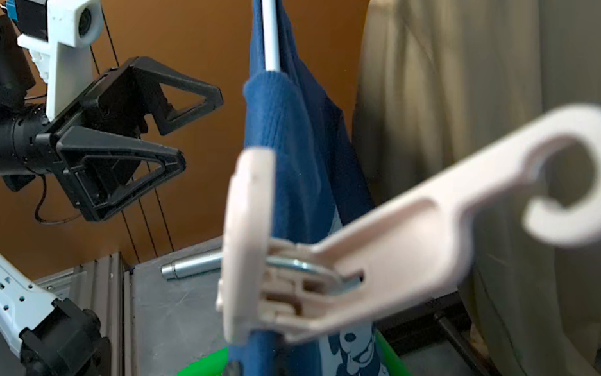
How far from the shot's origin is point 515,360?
0.442m

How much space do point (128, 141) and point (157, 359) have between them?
1.545 ft

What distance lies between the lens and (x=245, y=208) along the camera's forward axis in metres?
0.069

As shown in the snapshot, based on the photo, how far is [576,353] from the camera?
45.4 centimetres

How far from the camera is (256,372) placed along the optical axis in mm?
80

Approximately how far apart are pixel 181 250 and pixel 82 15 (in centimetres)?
64.3

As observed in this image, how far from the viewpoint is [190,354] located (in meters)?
0.647

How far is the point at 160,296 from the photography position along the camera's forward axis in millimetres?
755

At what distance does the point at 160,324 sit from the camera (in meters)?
0.700

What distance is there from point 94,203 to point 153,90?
4.16 inches

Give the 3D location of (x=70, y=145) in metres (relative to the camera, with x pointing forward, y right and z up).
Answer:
(0.261, -0.148, 0.025)

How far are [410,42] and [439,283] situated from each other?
24.4 centimetres

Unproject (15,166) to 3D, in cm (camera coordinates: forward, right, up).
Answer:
(32.8, -23.2, 1.6)

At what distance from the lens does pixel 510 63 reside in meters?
0.307

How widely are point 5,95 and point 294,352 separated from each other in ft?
1.078

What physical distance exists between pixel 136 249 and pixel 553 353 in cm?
72.0

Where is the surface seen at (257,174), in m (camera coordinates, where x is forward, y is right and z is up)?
(0.070, -0.007, 0.002)

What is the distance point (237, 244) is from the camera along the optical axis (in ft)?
0.229
